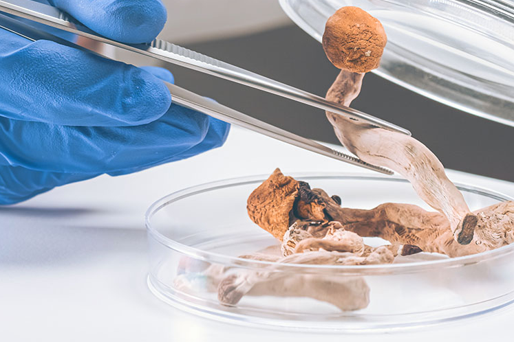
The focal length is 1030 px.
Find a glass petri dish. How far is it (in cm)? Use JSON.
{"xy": [390, 285], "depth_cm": 21.2}
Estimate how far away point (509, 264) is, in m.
0.225
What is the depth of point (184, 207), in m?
0.273
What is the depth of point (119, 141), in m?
0.280
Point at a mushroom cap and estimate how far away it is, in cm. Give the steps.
Location: (274, 203)
Edges: (268, 231), (280, 169)
Span in the image = √((280 − 268)² + (231 − 169)²) = 63 px
Real span ≈ 1.6 cm
Depth = focal length × real span ÷ span in the image = 1030 × 1.6 ÷ 63 = 26.2 cm
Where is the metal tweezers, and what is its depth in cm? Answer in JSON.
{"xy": [158, 50], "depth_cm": 24.0}
